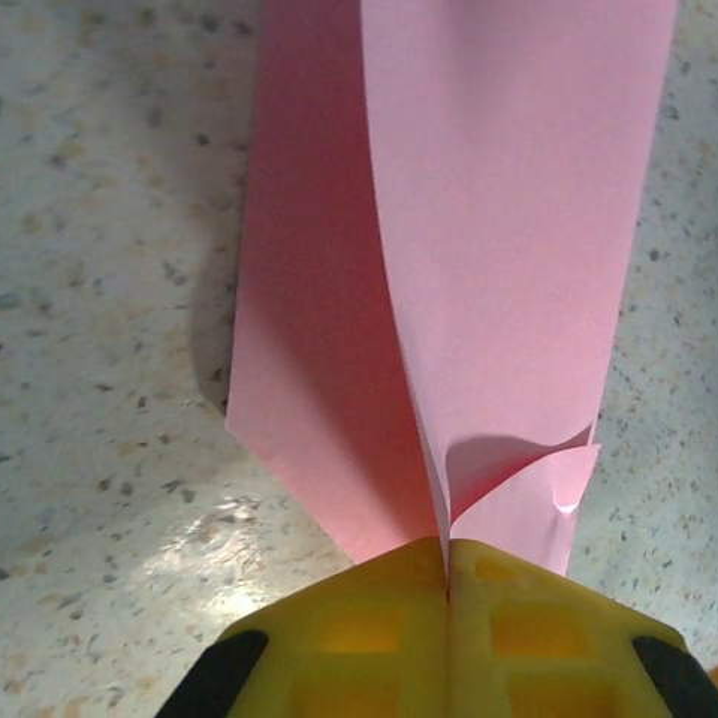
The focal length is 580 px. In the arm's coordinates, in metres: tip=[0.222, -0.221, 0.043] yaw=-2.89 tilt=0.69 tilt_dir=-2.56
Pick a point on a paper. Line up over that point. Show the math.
Paper: pixel (497, 118)
Going straight down, the gripper lands at: (351, 495)
Error right in the image ≈ 0.037 m
Error up in the image ≈ 0.074 m
Image right, in the arm's axes = (cos(yaw), sin(yaw)) = (cos(-2.89), sin(-2.89)) = (-0.969, -0.249)
Image up, in the arm's axes = (-sin(yaw), cos(yaw)) = (0.249, -0.969)
Move = error right * image right + error up * image up = 0.037 * (-0.969, -0.249) + 0.074 * (0.249, -0.969) = (-0.017, -0.081) m
New position = tip + move = (0.222, -0.221) + (-0.017, -0.081) = (0.205, -0.302) m
Length of the move = sqrt((-0.017)^2 + (-0.081)^2) = 0.083 m
Already lined up (within 0.02 m)? 0.083 >= 0.02, so no
